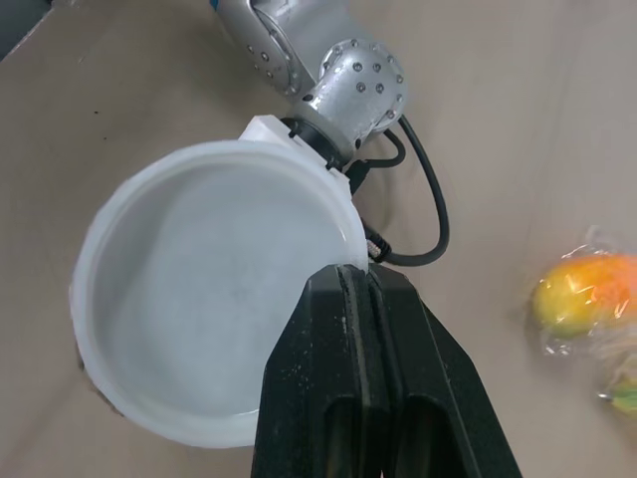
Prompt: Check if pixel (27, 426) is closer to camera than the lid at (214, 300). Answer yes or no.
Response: no

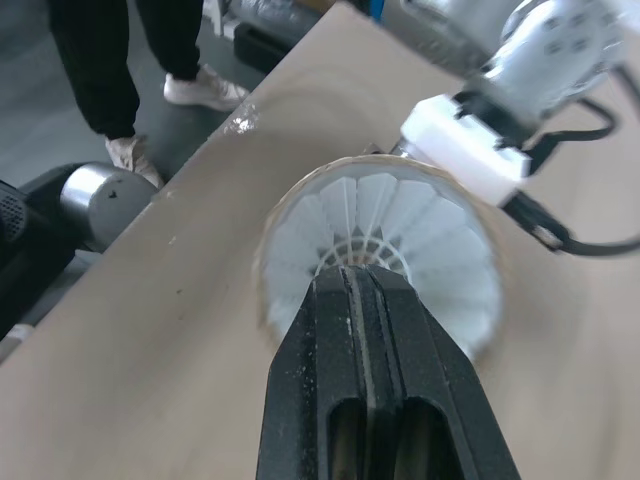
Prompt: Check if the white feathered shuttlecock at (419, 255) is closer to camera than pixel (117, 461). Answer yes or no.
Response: yes

